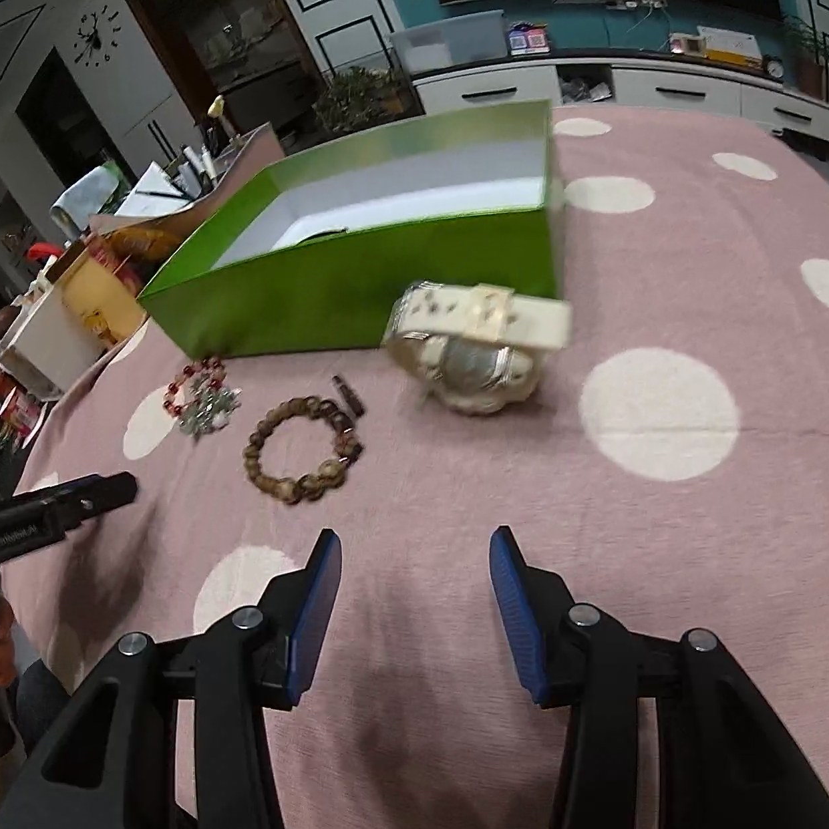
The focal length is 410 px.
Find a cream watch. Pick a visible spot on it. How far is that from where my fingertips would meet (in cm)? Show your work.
Where the fingertips would meet: at (421, 546), depth ≈ 12.9 cm
Cream watch: at (477, 345), depth ≈ 13.4 cm
Forward = object depth - fingertip depth = 13.4 - 12.9 = 0.5 cm
Right of the fingertips ≈ 1.9 cm
Down from the fingertips ≈ -6.6 cm
Straight-line distance = √(forward² + right² + down²) = √(0.5² + 1.9² + (-6.6)²) = 6.9 cm
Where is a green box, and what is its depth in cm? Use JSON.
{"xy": [455, 197], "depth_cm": 30.2}
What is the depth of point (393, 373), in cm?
21.0
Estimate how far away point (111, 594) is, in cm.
19.0
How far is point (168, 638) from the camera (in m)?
0.163
